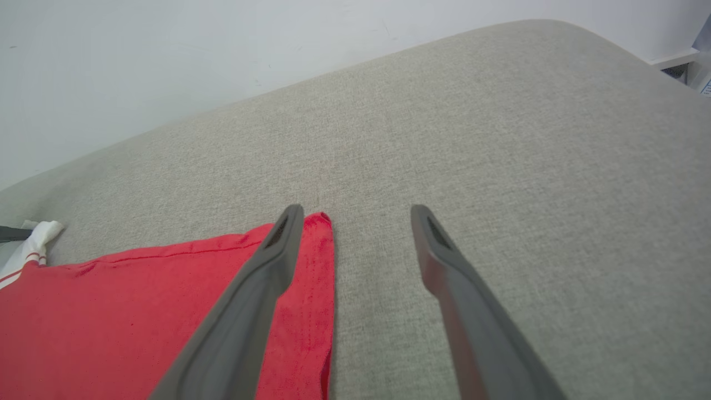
Let me know the depth of pixel (650, 315).
Answer: Roughly 119 millimeters.
Camera distance of the pale wall at (167, 56)? It may not be in the frame, in which case answer N/A.
Answer: Its depth is about 494 millimeters.
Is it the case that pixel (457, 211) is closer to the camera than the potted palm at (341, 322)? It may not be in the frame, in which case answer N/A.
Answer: N/A
